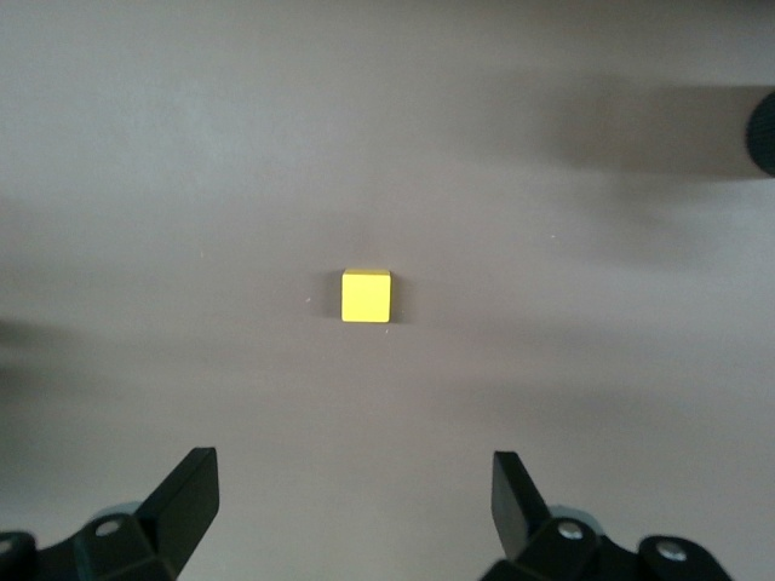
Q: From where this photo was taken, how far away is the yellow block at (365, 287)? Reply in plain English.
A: 486 millimeters or so.
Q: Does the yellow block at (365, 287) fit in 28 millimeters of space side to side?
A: no
